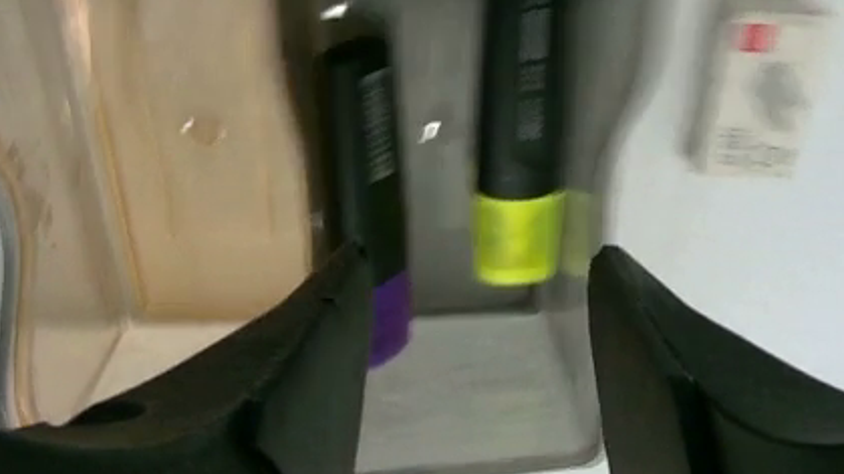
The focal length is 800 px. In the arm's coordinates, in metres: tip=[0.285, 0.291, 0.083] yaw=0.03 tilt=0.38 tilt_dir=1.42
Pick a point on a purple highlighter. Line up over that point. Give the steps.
Purple highlighter: pixel (357, 81)
Where the gripper would land: (459, 63)
Error right in the picture ≈ -0.029 m
Error up in the picture ≈ 0.004 m
Picture right, in the arm's axes = (cos(yaw), sin(yaw)) = (cos(0.03), sin(0.03)) = (1.000, 0.030)
Picture up, in the arm's axes = (-sin(yaw), cos(yaw)) = (-0.030, 1.000)
Move = error right · picture right + error up · picture up = -0.029 · (1.000, 0.030) + 0.004 · (-0.030, 1.000) = (-0.029, 0.003) m
New position = tip + move = (0.285, 0.291) + (-0.029, 0.003) = (0.256, 0.294) m
Distance to move = √((-0.029)² + 0.003²) = 0.029 m
Lined up before moving (within 0.02 m)? 0.029 ≥ 0.02, so no
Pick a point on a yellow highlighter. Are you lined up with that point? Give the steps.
Yellow highlighter: pixel (518, 196)
Where the gripper would land: (459, 63)
Error right in the picture ≈ 0.016 m
Error up in the picture ≈ -0.037 m
Picture right, in the arm's axes = (cos(yaw), sin(yaw)) = (cos(0.03), sin(0.03)) = (1.000, 0.030)
Picture up, in the arm's axes = (-sin(yaw), cos(yaw)) = (-0.030, 1.000)
Move = error right · picture right + error up · picture up = 0.016 · (1.000, 0.030) + (-0.037) · (-0.030, 1.000) = (0.017, -0.037) m
New position = tip + move = (0.285, 0.291) + (0.017, -0.037) = (0.302, 0.254) m
Distance to move = √(0.017² + (-0.037)²) = 0.041 m
Lined up (within 0.02 m)? 0.041 ≥ 0.02, so no
